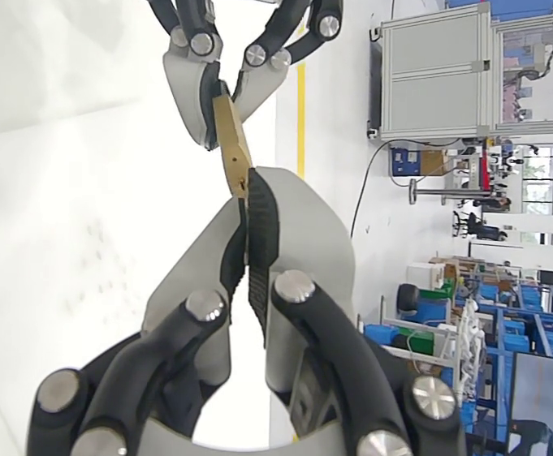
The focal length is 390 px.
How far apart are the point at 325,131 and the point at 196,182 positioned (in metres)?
2.130

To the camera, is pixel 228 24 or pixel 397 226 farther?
pixel 397 226

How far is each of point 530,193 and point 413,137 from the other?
16.402ft

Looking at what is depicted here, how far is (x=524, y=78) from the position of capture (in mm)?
2860

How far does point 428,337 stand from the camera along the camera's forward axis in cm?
347.3

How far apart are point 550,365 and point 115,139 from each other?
2.272 m

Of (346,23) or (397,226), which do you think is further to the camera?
(397,226)

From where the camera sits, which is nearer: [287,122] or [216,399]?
[216,399]

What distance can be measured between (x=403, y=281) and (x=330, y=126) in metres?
2.647

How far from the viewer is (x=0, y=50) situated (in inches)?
9.16

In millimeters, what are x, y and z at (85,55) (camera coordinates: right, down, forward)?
(-154, -142, 289)

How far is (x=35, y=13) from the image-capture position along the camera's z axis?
250 mm

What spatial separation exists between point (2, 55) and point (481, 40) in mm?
3181

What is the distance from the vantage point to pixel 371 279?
347.0cm

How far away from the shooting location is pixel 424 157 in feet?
12.006

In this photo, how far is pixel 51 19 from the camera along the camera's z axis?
0.261m

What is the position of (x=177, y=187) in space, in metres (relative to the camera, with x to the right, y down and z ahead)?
(-0.100, -0.043, 0.396)

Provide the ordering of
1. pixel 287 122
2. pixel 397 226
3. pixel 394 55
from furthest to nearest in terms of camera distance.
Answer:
pixel 397 226 → pixel 394 55 → pixel 287 122

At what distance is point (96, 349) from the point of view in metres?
0.326

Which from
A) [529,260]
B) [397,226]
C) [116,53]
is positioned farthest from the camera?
[529,260]

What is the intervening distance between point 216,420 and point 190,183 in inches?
11.65

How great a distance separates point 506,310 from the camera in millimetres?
5497

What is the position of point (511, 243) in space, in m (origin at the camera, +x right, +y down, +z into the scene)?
(4.070, 0.255, 7.039)
